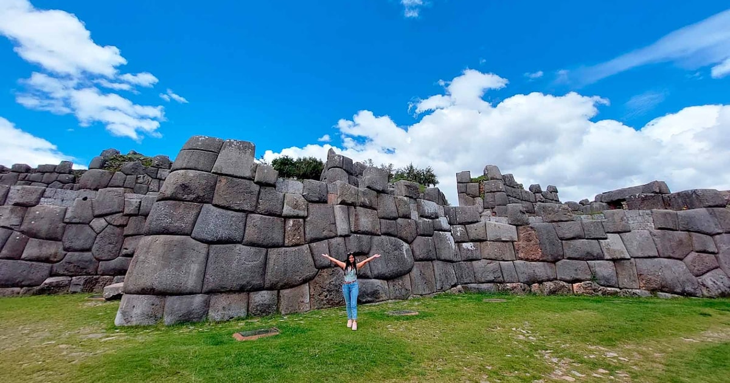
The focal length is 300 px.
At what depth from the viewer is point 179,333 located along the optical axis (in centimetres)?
443

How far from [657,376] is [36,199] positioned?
12.4 m

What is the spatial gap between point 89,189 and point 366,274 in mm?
9166

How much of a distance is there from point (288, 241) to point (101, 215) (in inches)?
218

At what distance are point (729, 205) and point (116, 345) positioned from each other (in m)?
15.4

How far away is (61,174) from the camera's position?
12.0 m

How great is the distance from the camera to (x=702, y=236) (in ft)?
28.8

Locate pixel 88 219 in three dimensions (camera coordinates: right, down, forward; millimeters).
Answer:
(-7202, 737, 7777)

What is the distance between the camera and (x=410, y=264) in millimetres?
8289

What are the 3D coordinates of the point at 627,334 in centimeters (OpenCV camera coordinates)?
(408, 222, 464)

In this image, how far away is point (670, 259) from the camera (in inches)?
340

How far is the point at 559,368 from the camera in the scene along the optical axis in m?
3.32

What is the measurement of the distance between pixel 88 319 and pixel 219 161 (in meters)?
3.39

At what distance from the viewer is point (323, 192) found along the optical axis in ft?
24.0

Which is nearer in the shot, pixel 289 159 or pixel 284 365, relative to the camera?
pixel 284 365

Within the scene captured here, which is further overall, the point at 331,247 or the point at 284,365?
the point at 331,247

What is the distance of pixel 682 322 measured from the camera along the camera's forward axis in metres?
5.28

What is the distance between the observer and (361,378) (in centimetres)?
291

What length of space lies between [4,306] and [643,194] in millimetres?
16801

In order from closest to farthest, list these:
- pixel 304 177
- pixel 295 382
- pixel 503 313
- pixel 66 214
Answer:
pixel 295 382 < pixel 503 313 < pixel 66 214 < pixel 304 177

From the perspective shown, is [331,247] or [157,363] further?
[331,247]

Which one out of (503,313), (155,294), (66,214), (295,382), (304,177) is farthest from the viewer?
(304,177)

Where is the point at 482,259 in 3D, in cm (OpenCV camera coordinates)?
(379, 220, 960)
